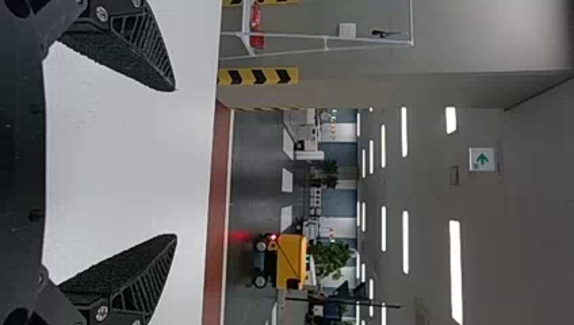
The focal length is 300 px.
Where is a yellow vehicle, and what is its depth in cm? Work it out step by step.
Pixel: (282, 248)
Opposite edges: (280, 236), (280, 287)
Span in pixels = 287 − 236 = 51 px
Physical span ≈ 70.9 cm
Depth = focal length × physical span / span in pixels = 300 × 70.9 / 51 = 417.1 cm
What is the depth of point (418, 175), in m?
5.472
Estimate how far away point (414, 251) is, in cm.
563.5
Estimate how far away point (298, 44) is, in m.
2.230
